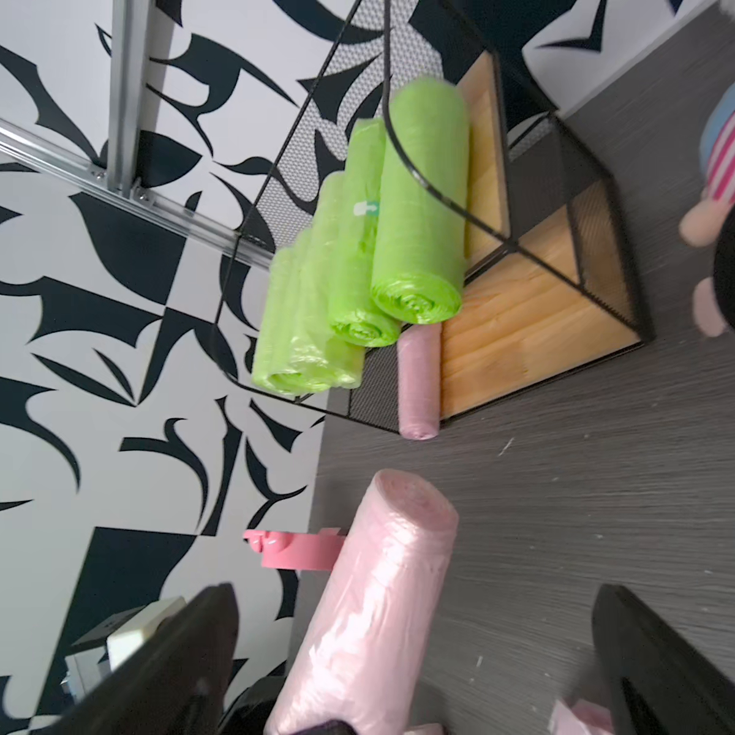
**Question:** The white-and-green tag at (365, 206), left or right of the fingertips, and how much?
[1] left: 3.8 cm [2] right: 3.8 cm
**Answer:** 1

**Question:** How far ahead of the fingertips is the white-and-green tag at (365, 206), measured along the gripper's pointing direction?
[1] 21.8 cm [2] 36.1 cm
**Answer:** 1

